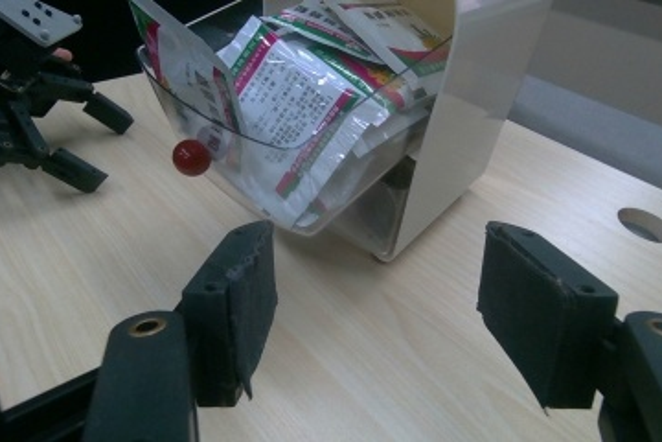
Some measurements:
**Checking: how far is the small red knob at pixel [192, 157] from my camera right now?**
Roughly 183 mm.

